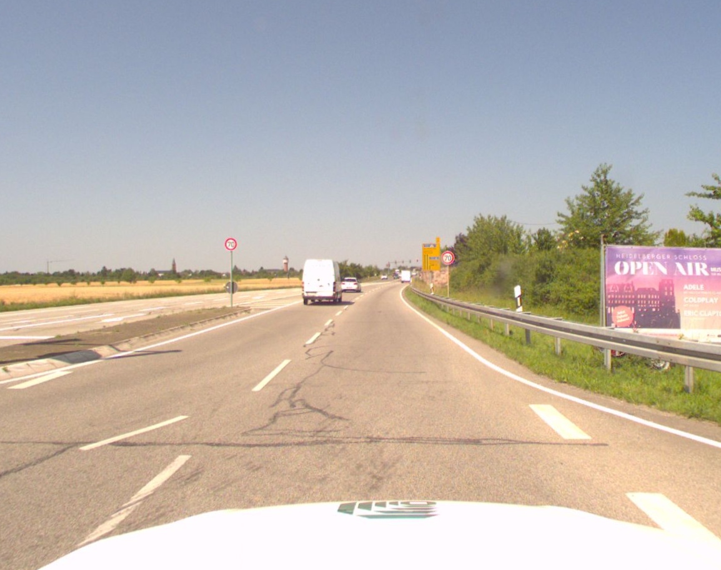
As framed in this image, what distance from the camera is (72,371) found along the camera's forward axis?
10257 mm

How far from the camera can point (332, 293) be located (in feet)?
112

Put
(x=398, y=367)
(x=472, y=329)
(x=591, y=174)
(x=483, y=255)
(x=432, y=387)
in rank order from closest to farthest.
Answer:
(x=432, y=387), (x=398, y=367), (x=472, y=329), (x=591, y=174), (x=483, y=255)

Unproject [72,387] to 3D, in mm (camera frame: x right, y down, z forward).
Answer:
(-4050, 1418, 8740)

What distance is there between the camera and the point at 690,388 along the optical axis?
7743 millimetres

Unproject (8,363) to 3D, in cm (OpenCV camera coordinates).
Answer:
(-579, 127, 1023)

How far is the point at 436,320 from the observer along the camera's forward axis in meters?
22.4

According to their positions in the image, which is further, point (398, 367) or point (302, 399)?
point (398, 367)

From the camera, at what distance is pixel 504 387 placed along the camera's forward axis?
8282mm

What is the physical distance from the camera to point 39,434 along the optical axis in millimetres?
6187

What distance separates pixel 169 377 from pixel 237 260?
63.2 ft

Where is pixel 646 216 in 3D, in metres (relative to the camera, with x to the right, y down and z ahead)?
(12.90, -3.02, 26.72)

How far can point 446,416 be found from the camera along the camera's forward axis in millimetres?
6700

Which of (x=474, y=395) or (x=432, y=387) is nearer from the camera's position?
(x=474, y=395)

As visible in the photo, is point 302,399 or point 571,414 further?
point 302,399

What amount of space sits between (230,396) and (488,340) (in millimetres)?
7792

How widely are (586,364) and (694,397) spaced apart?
2.83 meters

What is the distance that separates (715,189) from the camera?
804 inches

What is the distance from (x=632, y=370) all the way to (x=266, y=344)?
26.3 ft

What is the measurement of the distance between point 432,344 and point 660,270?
16.6 feet

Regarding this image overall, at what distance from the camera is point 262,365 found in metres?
10.7

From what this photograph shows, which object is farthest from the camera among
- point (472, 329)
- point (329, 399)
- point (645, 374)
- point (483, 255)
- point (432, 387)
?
point (483, 255)

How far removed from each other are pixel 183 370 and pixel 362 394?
3709mm
